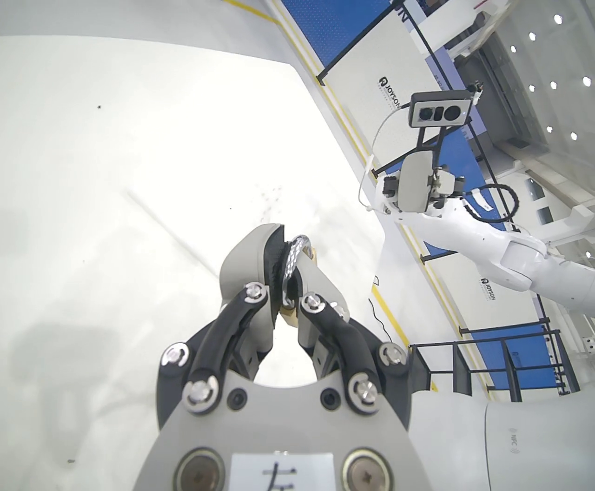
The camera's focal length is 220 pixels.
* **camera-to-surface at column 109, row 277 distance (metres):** 0.19
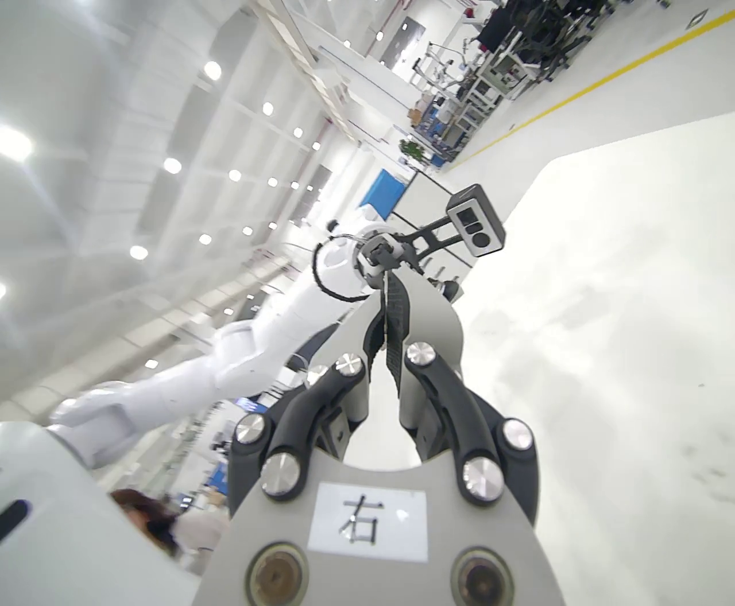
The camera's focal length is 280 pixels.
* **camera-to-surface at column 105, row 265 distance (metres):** 3.42
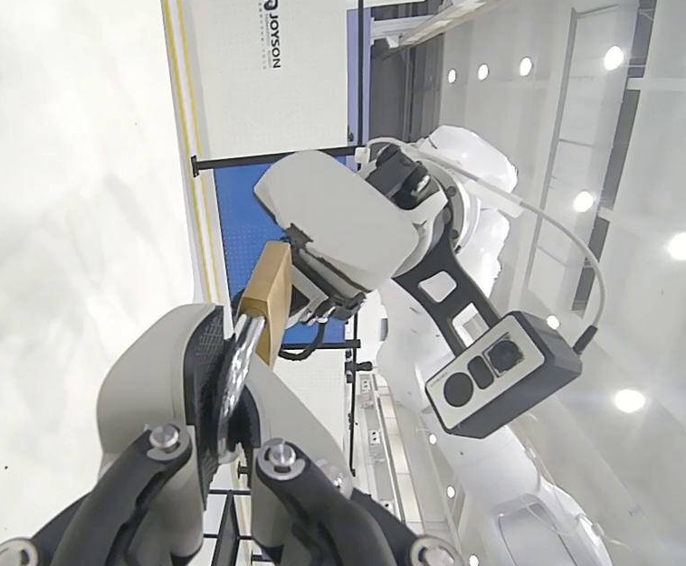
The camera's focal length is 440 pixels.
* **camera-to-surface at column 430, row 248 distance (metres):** 0.29
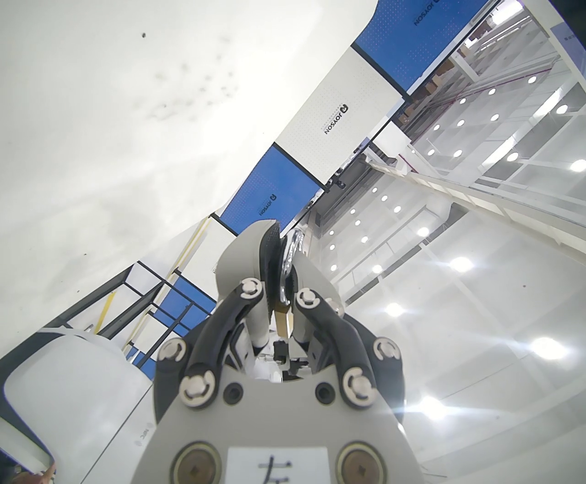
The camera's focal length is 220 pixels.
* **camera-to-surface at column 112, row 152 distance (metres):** 0.15
